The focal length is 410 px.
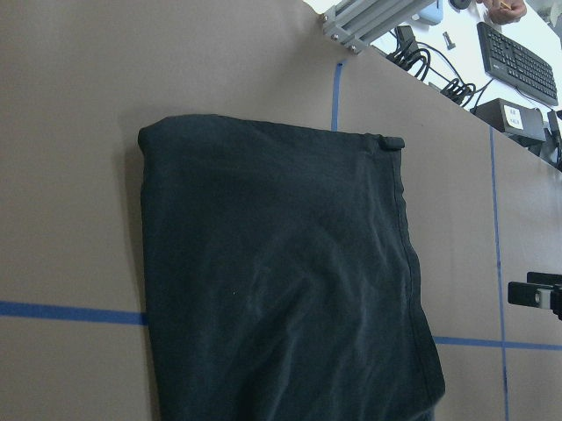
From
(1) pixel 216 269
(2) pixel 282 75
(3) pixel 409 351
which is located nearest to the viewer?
(1) pixel 216 269

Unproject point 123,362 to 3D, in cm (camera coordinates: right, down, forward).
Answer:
(-12.3, 11.7, 31.7)

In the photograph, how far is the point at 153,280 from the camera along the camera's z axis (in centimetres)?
33.6

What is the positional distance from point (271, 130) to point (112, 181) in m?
0.180

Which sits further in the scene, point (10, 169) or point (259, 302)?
point (259, 302)

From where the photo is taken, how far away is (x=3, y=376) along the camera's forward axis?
0.884 ft

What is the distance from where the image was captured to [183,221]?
0.355 m

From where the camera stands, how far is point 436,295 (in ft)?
1.901

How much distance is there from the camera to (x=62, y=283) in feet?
0.987

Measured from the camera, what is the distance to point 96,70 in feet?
1.132

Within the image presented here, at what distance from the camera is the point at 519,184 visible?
2.633 ft

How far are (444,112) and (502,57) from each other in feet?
1.912

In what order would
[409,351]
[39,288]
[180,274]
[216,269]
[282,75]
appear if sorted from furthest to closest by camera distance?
[409,351]
[282,75]
[216,269]
[180,274]
[39,288]

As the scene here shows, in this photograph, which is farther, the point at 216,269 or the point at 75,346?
the point at 216,269

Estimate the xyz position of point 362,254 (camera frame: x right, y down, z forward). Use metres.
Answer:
(0.097, 0.051, 0.491)

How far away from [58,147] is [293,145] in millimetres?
237

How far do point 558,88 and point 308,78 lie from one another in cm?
126.7

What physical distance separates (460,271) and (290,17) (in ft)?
1.441

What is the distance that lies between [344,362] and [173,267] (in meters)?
0.226

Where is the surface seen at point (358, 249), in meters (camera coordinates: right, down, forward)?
(0.092, 0.044, 0.489)

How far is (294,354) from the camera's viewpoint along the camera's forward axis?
0.416 m

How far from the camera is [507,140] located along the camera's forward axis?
2.645ft

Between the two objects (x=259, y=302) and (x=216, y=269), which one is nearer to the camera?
(x=216, y=269)
